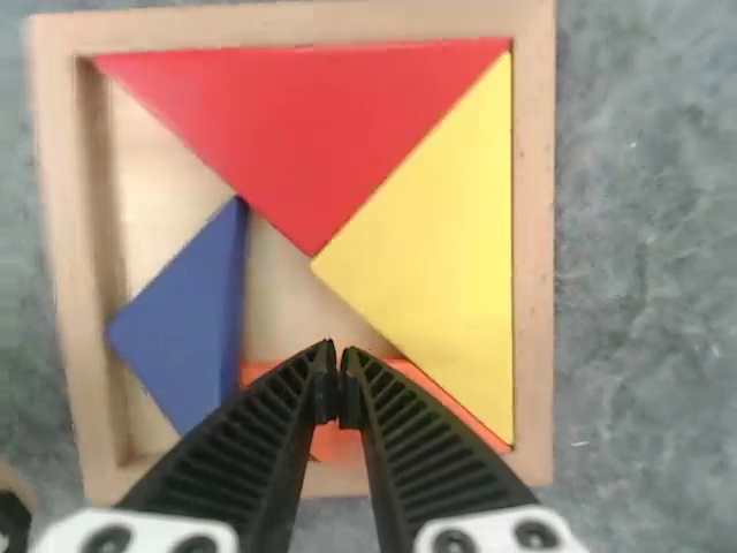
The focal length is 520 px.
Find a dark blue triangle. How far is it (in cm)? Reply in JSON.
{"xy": [185, 328], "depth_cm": 12.8}
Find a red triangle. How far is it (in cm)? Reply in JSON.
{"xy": [312, 128], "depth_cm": 12.3}
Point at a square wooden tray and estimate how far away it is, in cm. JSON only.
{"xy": [532, 230], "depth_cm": 12.6}
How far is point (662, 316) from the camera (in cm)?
13.7
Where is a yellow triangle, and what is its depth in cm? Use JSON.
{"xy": [443, 278], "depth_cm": 12.9}
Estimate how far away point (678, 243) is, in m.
0.134
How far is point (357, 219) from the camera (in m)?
0.126
